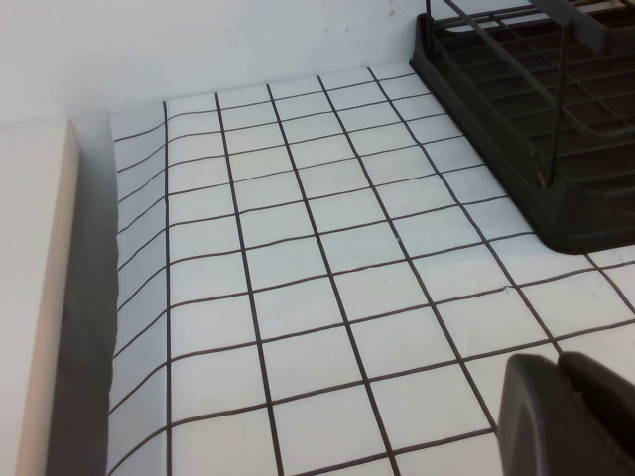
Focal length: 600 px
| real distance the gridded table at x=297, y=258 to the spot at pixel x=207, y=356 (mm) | 84 |
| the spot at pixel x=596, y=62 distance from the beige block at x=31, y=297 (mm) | 456 |
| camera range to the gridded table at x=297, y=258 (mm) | 364 |
